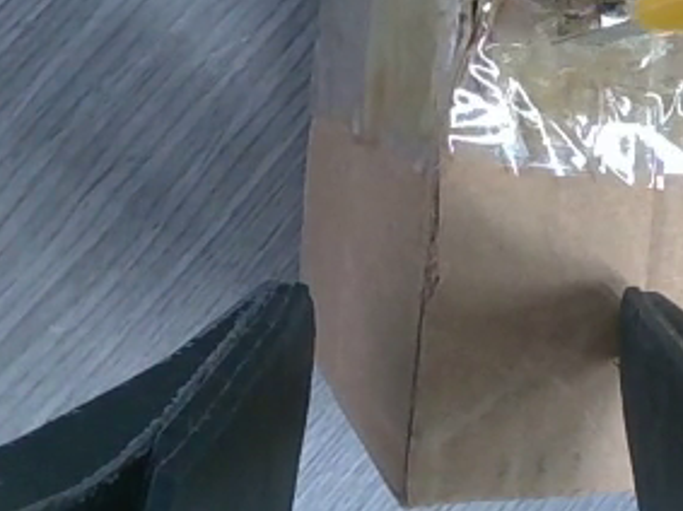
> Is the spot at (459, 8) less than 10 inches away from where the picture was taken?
Yes.
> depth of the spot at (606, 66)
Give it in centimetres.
About 13.9 centimetres.
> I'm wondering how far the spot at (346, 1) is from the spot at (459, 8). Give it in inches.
About 2.7 inches.
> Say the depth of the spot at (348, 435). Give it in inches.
About 10.0 inches.
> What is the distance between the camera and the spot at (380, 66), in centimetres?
About 16.7 centimetres.
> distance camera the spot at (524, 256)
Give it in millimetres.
About 142 millimetres.
